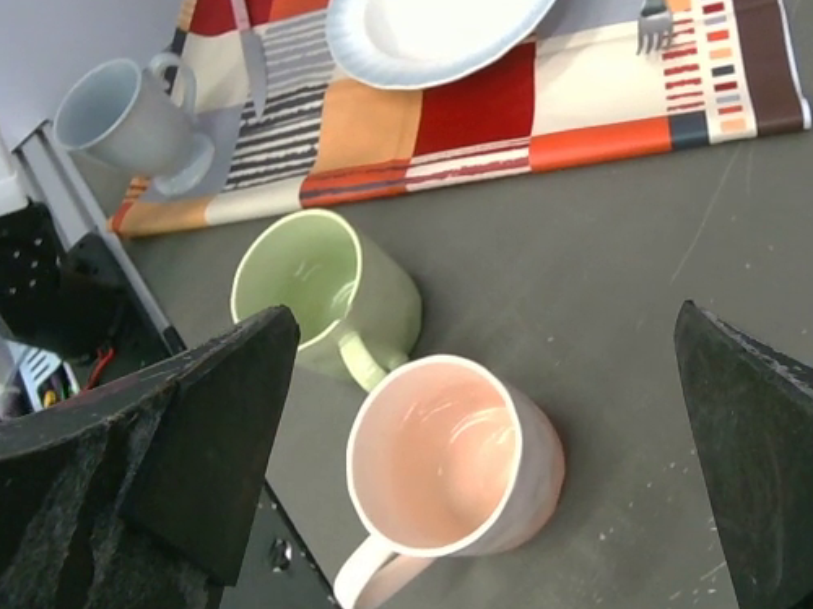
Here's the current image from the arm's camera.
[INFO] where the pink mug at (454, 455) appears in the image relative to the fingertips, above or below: Below.
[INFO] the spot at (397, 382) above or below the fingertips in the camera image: Below.
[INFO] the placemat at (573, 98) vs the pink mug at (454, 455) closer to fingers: The pink mug.
